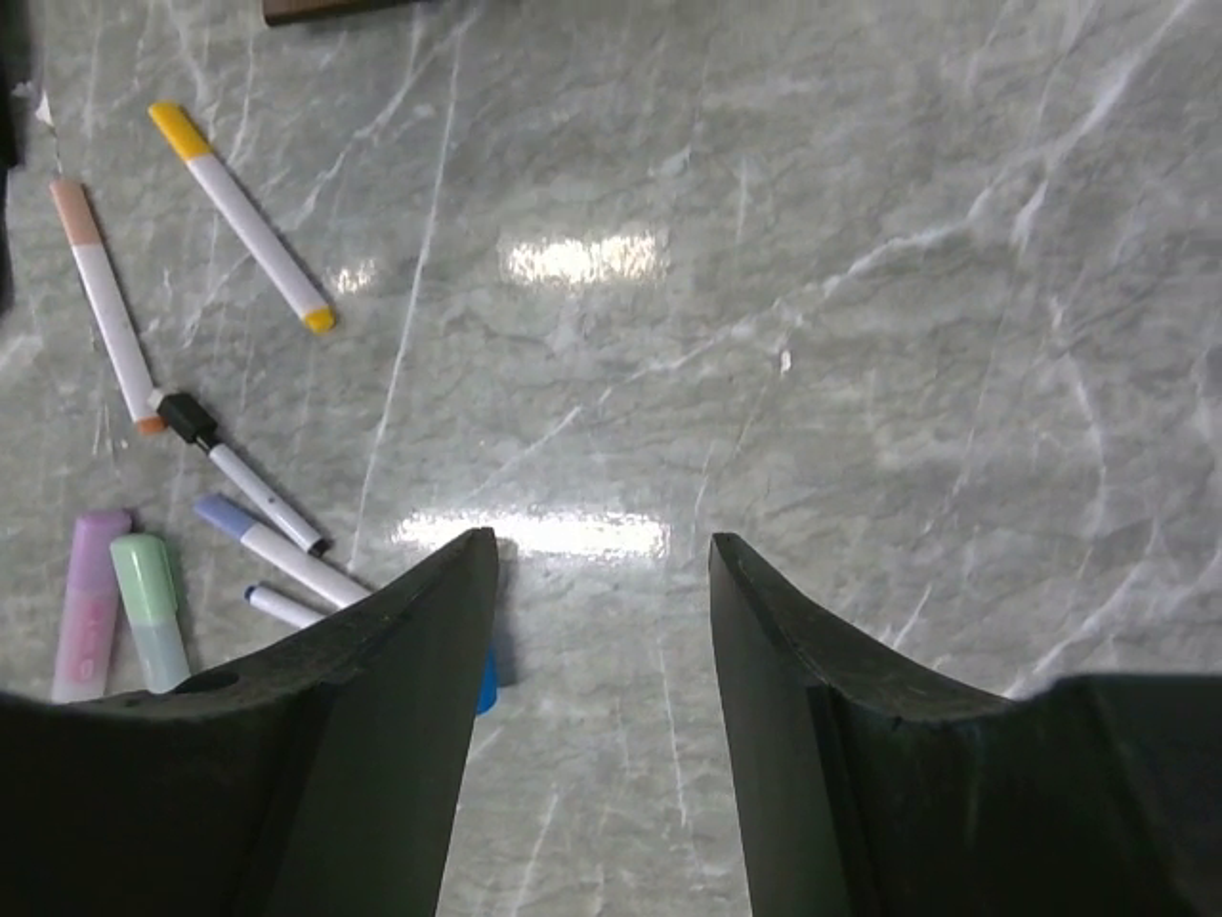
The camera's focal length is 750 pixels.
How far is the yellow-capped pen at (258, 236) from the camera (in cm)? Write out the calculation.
True size ≈ 12.6 cm
Opposite edges: (157, 101), (328, 329)
Apparent size = sqrt((328 - 157)^2 + (329 - 101)^2) = 285 px
Distance = focal length * true size / apparent size = 750 * 12.6 / 285 = 33.2 cm
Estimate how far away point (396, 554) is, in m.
0.344
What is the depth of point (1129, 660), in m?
0.266
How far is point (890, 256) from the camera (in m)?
0.263
